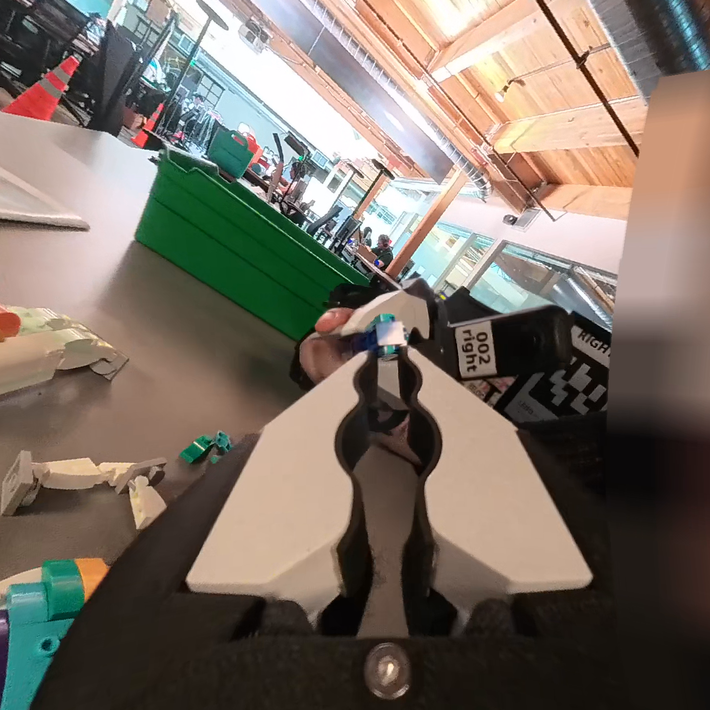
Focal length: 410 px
Question: Is the surface at [175, 17] set back farther from the camera than the surface at [591, 48]? (Y/N)
Answer: Y.

Question: Is the surface at [572, 708] farther from the camera than the surface at [536, 505], or is it the other way around?
Answer: The surface at [536, 505] sits farther back.

Question: Not the pixel distance, the real one: how far is the surface at [175, 17] from the surface at [28, 507]?
Answer: ~6488 millimetres

Question: Between the surface at [28, 507] and the surface at [156, 308], which is further from where the shot was taken?
Answer: The surface at [156, 308] is the farther one.

Question: Report the depth value at the surface at [597, 328].
Answer: I'd estimate 876 millimetres.

Question: how far away is the surface at [156, 308] from the surface at [536, 505]
Answer: I'd say 362 millimetres.

Question: How distant is the surface at [572, 708] from the surface at [597, 328]?
Answer: I get 994 millimetres.

